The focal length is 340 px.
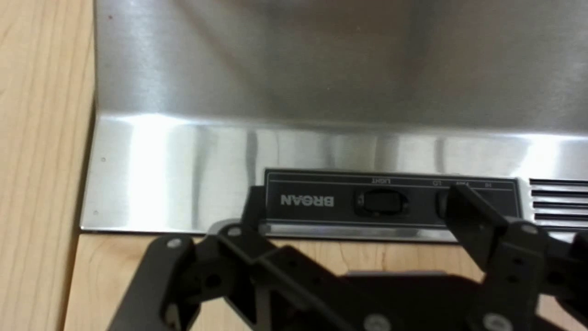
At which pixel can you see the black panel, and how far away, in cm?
(303,216), 18.5 cm

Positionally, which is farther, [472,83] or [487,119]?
[487,119]

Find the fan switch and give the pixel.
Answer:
[441,204]

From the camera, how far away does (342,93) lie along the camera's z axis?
6.84 inches

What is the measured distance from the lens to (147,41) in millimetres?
149

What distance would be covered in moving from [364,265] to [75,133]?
0.583ft

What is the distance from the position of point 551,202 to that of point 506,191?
0.026 metres

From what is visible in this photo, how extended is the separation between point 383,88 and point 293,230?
88 millimetres

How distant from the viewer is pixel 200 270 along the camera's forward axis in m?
0.109

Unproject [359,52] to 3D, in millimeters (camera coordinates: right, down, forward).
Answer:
(29, -52, 153)

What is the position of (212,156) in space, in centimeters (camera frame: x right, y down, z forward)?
(-4.7, -0.6, 18.9)

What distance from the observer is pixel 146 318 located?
0.256 ft

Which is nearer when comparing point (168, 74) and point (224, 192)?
point (168, 74)

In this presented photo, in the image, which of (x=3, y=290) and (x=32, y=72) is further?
(x=32, y=72)

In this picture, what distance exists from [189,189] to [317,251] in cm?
7.8

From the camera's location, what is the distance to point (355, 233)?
7.26 inches

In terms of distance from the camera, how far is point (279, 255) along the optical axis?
94 mm

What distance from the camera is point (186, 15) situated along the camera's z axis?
0.139 meters

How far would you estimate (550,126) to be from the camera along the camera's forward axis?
19.3 centimetres
